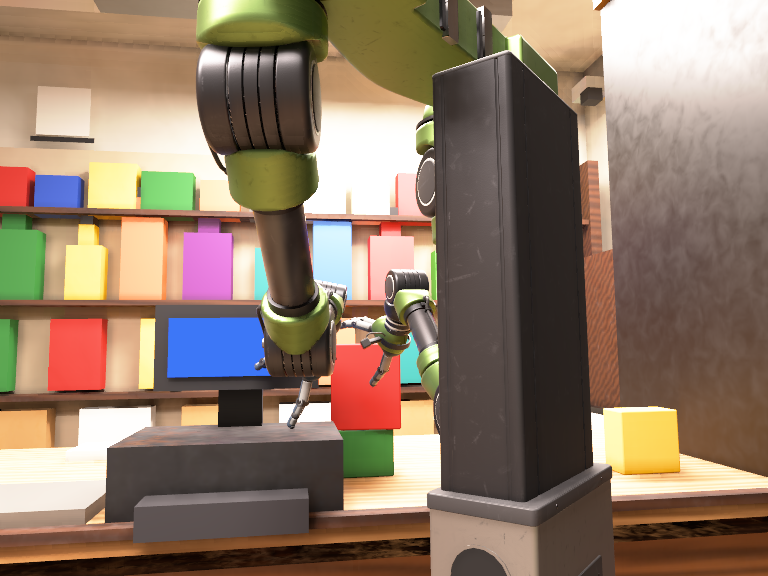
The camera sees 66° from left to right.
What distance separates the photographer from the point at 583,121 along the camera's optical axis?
4.20 meters

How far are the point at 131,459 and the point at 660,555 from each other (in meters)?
1.09

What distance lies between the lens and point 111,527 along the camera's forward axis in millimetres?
1042

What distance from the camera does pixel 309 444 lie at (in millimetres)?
1157

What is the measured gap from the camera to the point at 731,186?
5.195ft

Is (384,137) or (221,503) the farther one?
(384,137)

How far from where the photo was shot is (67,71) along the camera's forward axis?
3684mm

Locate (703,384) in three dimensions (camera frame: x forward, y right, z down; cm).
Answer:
(168.8, 91.2, 27.5)

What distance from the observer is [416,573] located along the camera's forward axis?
1164mm

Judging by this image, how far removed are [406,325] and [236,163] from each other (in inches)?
23.64

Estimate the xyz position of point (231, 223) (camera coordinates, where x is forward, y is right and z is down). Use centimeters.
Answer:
(346.9, -89.4, -37.8)

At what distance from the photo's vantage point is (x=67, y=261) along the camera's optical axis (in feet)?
10.49

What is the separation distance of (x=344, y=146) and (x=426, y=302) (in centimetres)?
296.4

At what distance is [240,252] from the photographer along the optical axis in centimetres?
346.1

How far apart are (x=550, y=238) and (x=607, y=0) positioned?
6.375 feet

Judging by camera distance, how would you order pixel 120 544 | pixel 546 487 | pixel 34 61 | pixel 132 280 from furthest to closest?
pixel 34 61 → pixel 132 280 → pixel 120 544 → pixel 546 487

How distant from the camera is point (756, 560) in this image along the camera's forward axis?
127.7 centimetres

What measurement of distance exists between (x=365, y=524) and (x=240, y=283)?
2520 millimetres

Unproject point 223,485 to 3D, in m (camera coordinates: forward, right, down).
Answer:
(1.125, -0.305, 0.376)

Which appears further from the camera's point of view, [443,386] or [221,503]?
[221,503]

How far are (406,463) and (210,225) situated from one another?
7.064ft

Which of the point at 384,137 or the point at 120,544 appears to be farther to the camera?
the point at 384,137

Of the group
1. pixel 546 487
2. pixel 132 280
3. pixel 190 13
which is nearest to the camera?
pixel 546 487
